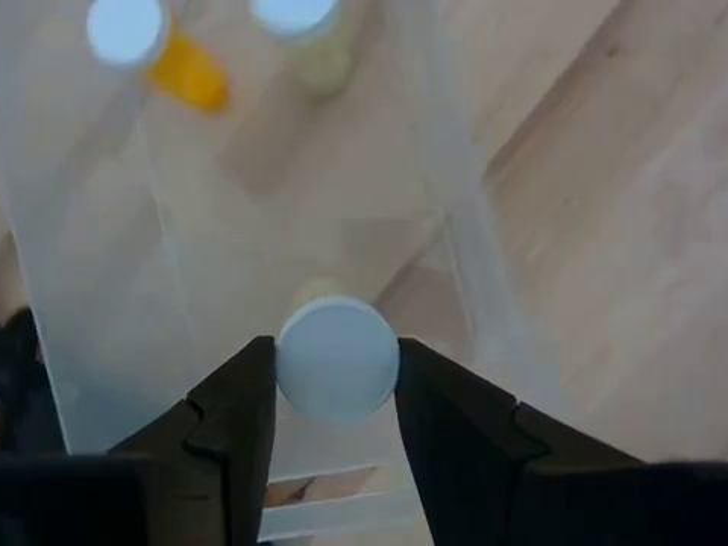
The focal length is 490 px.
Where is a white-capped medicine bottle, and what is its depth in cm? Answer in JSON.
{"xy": [337, 358], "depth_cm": 10.4}
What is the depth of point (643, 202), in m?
0.19
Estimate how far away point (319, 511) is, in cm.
22.0
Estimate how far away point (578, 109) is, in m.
0.19
